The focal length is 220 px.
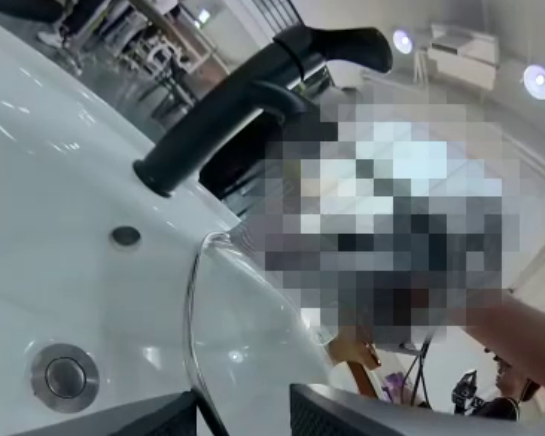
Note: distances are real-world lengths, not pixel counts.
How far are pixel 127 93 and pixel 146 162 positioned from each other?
8.874 feet

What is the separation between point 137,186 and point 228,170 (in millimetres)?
1612

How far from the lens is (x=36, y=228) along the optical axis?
81 mm

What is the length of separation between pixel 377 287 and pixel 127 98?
2691mm

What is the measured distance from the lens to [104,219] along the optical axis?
0.127m

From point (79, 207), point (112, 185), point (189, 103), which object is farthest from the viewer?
point (189, 103)

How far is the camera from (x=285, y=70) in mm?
168

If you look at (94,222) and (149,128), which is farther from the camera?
(149,128)

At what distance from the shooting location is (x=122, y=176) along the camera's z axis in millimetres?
154

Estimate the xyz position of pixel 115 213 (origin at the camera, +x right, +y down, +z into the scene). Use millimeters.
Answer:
(-107, -8, 135)

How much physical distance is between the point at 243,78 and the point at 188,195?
12.9 centimetres

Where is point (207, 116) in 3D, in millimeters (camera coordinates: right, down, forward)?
(-48, -81, 171)

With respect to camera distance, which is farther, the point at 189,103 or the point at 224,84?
the point at 189,103

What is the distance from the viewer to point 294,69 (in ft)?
0.561

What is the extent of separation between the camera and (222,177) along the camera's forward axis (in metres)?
1.739

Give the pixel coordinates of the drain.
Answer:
(66,378)

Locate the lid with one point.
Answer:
[246,347]

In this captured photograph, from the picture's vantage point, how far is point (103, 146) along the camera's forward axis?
0.152 m

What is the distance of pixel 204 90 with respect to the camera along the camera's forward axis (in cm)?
235.1
